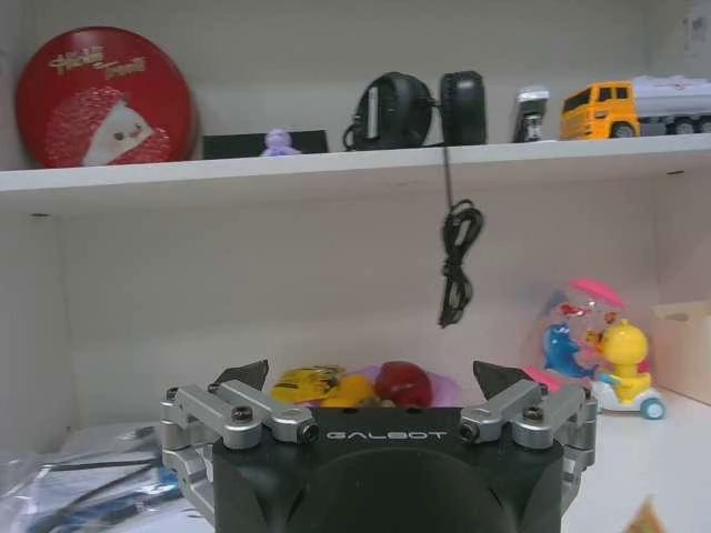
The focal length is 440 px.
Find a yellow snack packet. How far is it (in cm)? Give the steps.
Location: (307, 383)
Edge pixels: (273, 389), (337, 379)
Apparent size = √((337 − 273)² + (389 − 379)²) = 65 px
Actual size ≈ 8.5 cm
Depth = focal length × actual size / apparent size = 440 × 8.5 / 65 = 57.5 cm
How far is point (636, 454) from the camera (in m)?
0.46
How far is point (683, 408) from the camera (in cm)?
55.8
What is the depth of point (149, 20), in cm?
61.5
